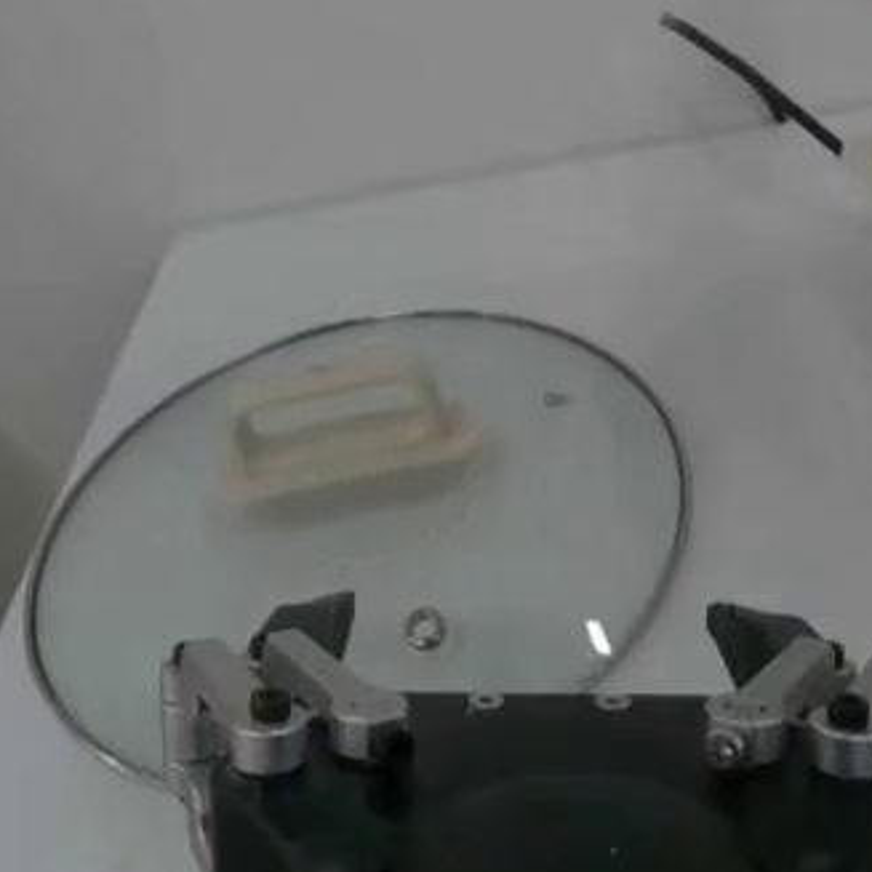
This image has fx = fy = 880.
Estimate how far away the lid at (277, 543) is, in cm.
37.0
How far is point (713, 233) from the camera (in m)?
0.532
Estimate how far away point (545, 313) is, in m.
0.486
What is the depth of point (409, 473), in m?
0.390
